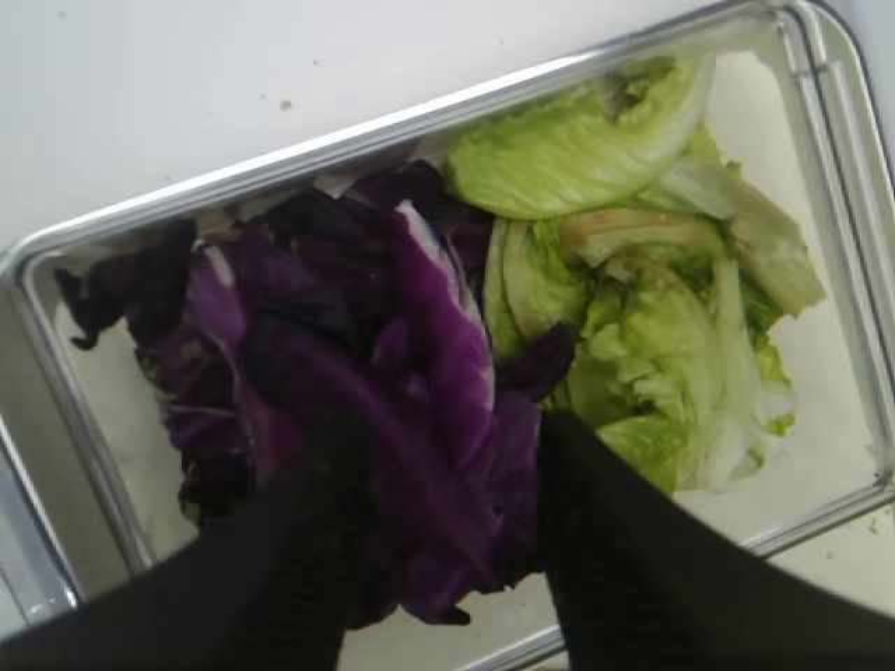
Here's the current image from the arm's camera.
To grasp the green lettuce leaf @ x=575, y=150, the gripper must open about 3.2 centimetres.
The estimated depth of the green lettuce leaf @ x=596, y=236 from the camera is 18.4 centimetres.
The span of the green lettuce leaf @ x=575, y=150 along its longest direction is 7.4 centimetres.
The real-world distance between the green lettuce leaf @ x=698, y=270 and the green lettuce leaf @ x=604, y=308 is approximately 2.8 centimetres.
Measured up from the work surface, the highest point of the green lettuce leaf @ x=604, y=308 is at 2.6 centimetres.
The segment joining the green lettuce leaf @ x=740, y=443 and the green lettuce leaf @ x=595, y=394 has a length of 4.5 centimetres.
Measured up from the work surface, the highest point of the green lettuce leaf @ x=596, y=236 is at 3.2 centimetres.
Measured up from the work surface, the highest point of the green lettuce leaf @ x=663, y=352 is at 3.4 centimetres.
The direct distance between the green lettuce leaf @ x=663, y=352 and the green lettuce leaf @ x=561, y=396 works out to 3.1 centimetres.
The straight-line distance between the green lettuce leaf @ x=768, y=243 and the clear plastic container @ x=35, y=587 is 22.8 centimetres.
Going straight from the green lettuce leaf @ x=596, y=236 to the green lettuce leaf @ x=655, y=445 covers 6.0 centimetres.
